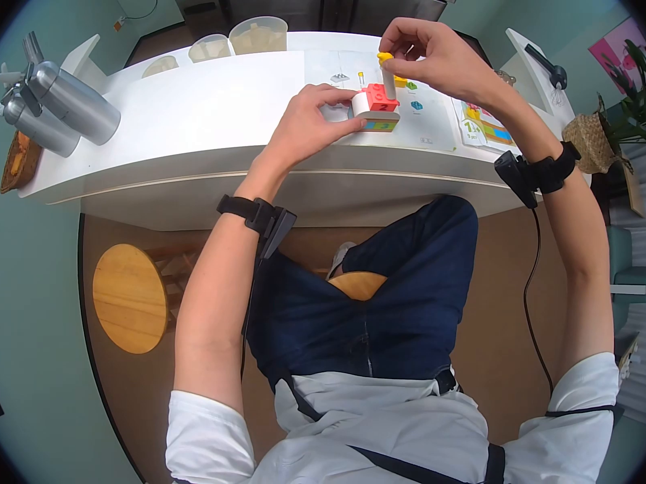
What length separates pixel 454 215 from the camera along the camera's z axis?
523 millimetres

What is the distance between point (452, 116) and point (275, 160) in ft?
1.018

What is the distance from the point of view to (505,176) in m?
0.218

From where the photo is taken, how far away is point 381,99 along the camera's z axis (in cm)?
25.6

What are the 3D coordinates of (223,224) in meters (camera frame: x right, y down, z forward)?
(-0.105, -0.018, 0.248)

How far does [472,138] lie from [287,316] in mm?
454

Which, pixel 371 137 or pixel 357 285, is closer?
pixel 371 137

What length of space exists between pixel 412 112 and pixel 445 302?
0.355 meters

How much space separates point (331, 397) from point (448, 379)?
20.5 centimetres

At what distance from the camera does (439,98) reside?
346mm

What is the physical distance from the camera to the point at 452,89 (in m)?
0.174

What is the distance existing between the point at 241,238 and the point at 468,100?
0.268m

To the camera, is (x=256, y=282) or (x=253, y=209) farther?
(x=256, y=282)

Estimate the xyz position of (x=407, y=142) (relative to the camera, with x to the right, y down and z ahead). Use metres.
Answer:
(0.125, -0.148, 0.335)

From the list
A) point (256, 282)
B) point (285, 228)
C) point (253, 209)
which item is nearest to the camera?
point (253, 209)

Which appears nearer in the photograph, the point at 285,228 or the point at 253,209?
the point at 253,209

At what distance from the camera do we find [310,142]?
27.3 centimetres

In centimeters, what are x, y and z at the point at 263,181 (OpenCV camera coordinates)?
(-6.6, -6.7, 26.5)

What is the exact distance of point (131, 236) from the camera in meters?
0.976

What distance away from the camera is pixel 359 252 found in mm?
726

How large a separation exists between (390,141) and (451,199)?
314 mm

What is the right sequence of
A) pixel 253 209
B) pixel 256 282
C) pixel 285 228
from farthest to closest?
pixel 256 282 > pixel 285 228 > pixel 253 209

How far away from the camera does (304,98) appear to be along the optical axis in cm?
26.1
